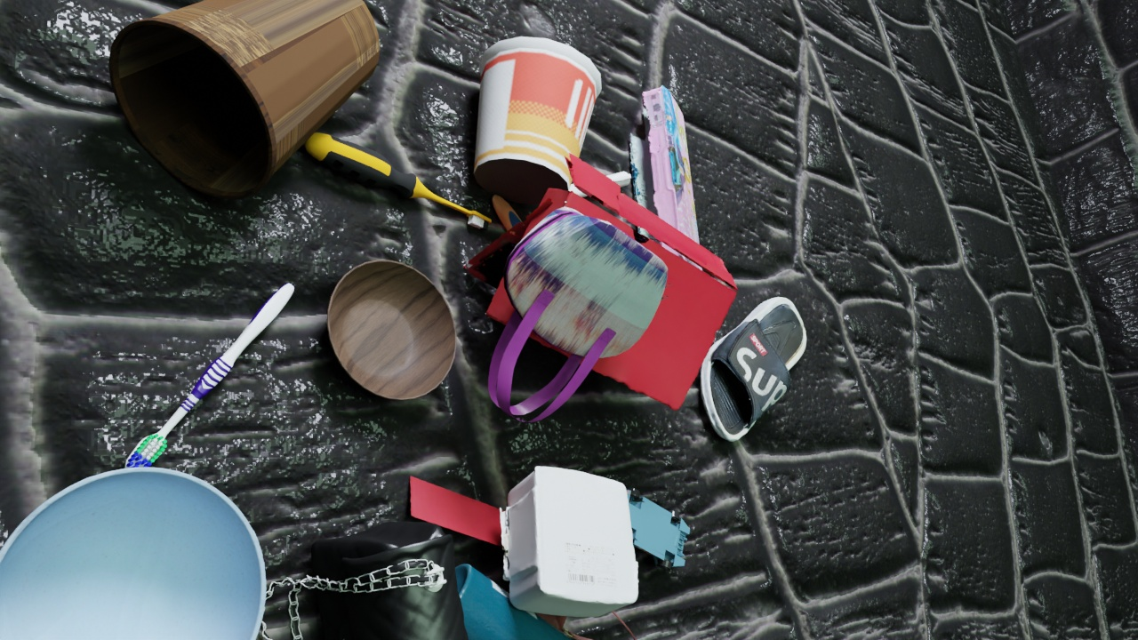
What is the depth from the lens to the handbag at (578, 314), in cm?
65.7
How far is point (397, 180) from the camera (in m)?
0.726
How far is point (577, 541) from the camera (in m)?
0.627
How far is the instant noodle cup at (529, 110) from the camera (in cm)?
81.0
